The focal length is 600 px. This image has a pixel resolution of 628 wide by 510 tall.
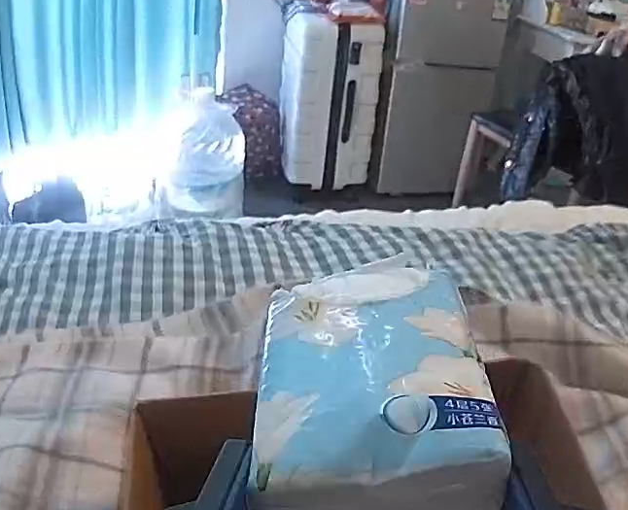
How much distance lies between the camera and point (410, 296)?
142 mm

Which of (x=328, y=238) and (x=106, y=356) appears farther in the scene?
(x=328, y=238)

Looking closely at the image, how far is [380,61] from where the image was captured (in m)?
1.86

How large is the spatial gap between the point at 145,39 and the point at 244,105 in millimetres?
539

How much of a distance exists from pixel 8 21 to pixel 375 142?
1.47 metres

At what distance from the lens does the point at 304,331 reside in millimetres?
138

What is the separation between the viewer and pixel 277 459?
10.5cm

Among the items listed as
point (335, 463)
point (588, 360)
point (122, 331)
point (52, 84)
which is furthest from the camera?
point (52, 84)

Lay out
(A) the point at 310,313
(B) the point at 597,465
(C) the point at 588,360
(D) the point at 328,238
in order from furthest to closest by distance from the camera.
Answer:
(D) the point at 328,238
(C) the point at 588,360
(B) the point at 597,465
(A) the point at 310,313

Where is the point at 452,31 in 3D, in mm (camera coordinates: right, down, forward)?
(450, -761, 1883)

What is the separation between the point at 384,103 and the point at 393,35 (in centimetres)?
23.7

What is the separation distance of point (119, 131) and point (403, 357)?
2.37m

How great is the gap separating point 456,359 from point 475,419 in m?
0.02

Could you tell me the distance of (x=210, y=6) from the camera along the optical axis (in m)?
2.12

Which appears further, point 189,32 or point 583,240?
point 189,32

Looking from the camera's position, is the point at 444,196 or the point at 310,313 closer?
the point at 310,313

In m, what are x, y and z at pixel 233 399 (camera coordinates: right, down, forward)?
(-0.041, 0.072, 0.292)

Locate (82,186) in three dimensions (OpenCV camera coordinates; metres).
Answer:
(-0.819, -0.251, 1.996)

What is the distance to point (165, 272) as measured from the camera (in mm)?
520

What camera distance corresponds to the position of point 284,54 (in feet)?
6.91

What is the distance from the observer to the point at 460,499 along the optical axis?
0.334ft

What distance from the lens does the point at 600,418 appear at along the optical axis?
38.7cm

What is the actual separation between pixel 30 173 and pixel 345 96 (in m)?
1.17
